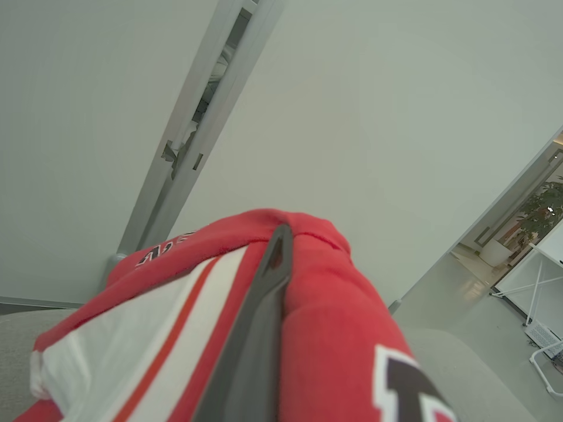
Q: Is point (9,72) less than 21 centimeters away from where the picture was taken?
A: no
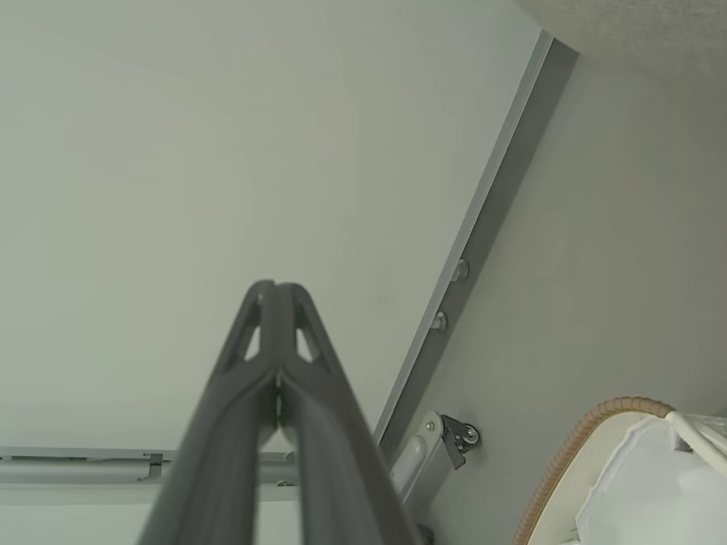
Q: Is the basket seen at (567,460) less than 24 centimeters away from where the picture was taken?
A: no
